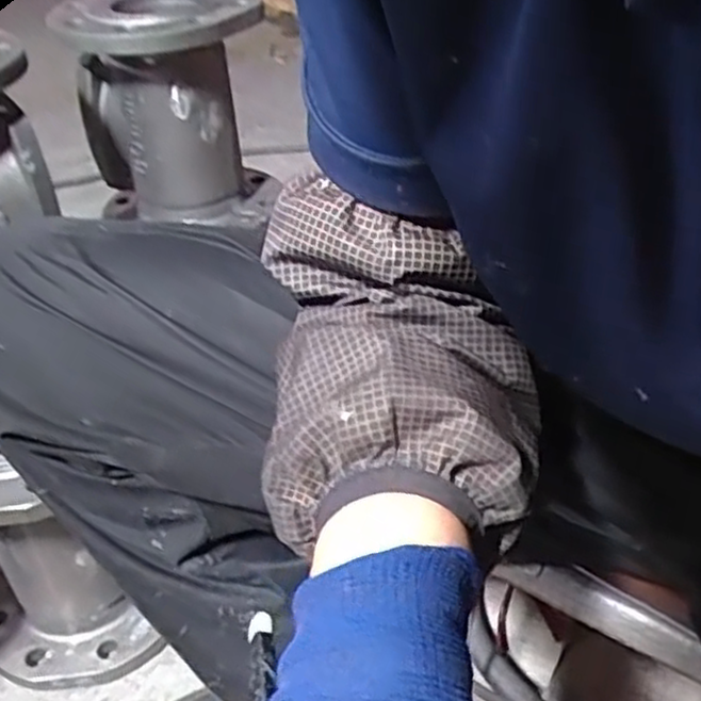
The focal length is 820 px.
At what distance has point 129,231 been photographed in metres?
0.45

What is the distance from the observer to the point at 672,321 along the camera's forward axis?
0.25 m

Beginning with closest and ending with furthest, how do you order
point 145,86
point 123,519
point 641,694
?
point 123,519, point 641,694, point 145,86

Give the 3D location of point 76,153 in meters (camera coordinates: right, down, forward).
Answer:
(-0.461, -0.330, 1.369)

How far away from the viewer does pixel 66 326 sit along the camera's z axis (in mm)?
421

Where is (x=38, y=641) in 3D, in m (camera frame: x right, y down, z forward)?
(-0.273, 0.255, 0.720)

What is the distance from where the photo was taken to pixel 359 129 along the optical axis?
28.5 cm

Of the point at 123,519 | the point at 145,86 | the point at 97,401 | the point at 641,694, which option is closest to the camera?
the point at 97,401

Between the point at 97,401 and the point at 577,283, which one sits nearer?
the point at 577,283

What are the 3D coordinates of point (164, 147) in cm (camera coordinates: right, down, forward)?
(-17.6, -19.2, 77.0)

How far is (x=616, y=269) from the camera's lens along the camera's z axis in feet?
0.81

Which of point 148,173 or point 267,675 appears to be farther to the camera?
point 148,173

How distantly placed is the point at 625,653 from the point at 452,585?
0.51 m

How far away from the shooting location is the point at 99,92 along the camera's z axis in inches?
29.55

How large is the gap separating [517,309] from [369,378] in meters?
0.06

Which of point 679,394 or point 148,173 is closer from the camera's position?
point 679,394

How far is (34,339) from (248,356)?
10.9 centimetres

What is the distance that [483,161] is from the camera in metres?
0.25

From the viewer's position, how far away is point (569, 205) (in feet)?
0.79

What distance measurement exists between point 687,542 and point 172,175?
0.59m

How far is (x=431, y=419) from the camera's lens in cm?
28.1

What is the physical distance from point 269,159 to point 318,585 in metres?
1.51

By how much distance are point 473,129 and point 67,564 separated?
0.56 metres
